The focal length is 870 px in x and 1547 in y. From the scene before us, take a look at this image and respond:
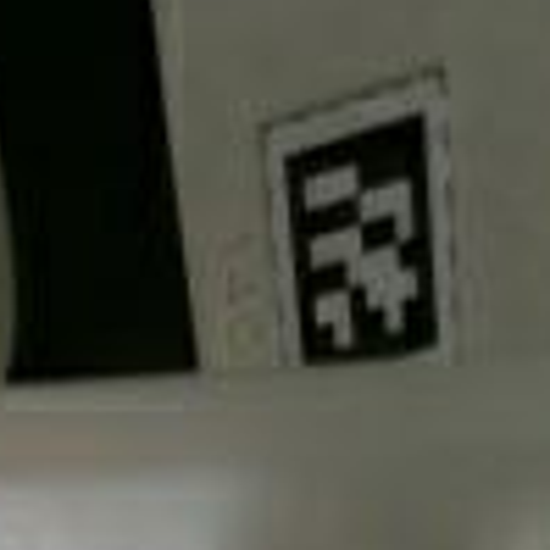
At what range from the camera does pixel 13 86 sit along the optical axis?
131 millimetres

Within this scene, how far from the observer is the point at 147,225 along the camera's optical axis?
135mm

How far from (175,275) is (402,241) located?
0.117ft

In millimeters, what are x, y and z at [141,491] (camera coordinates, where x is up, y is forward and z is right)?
(-10, 71, -11)

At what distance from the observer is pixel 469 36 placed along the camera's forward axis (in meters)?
0.12

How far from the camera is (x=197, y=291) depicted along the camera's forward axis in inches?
4.93

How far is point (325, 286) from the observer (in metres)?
0.13

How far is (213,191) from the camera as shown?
0.404ft

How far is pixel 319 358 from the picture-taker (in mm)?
128

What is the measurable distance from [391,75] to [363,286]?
1.7 centimetres

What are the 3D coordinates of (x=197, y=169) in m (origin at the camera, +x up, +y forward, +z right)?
(0.008, 0.123, -0.011)

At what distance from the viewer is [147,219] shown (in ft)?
0.44

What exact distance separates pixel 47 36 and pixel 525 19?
68 mm

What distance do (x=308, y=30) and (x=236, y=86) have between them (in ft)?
0.04

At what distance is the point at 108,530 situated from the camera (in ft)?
0.23

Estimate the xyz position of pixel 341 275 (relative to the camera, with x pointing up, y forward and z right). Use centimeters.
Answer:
(0.0, 12.6, 1.0)
